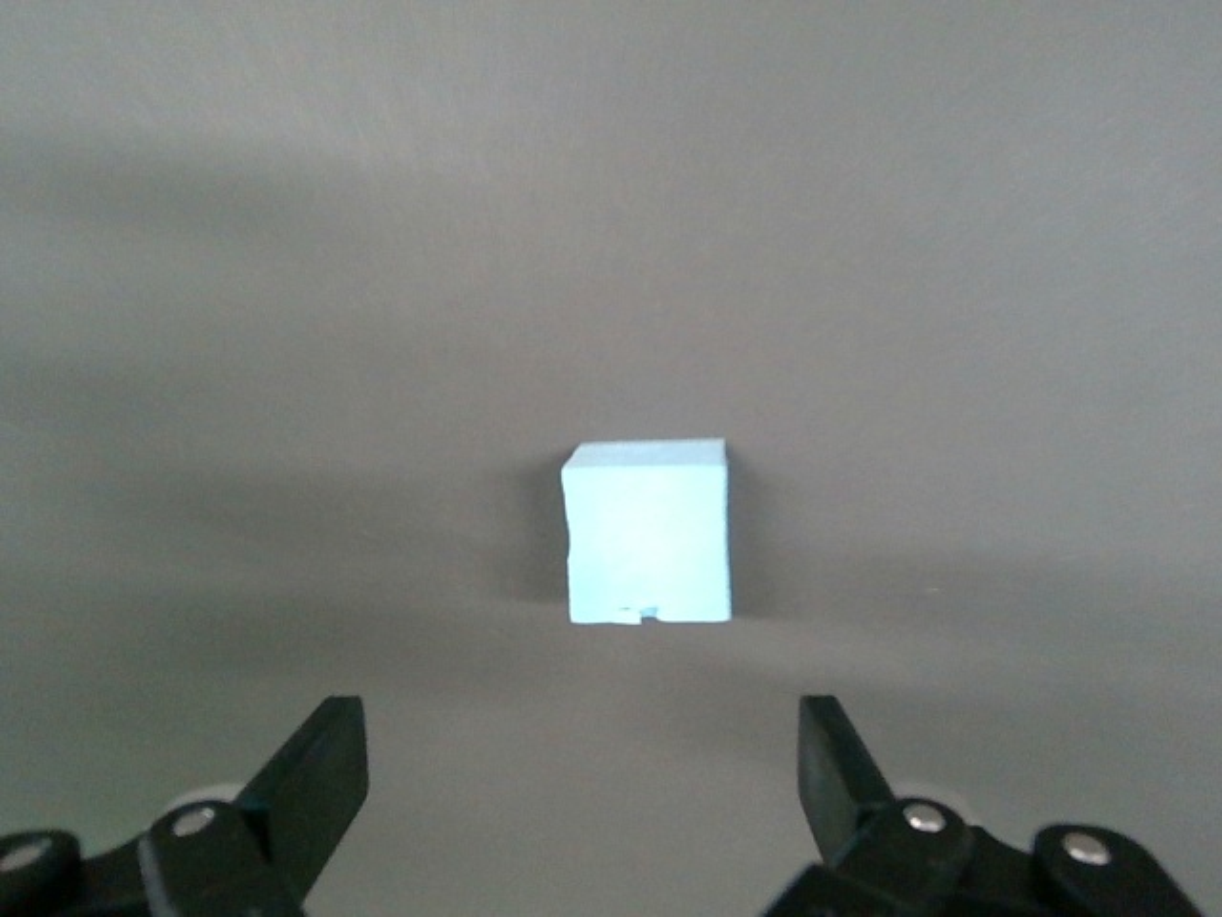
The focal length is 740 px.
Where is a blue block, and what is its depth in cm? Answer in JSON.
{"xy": [650, 532], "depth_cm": 27.4}
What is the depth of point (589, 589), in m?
0.279
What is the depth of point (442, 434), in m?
0.332
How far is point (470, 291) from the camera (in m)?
0.321
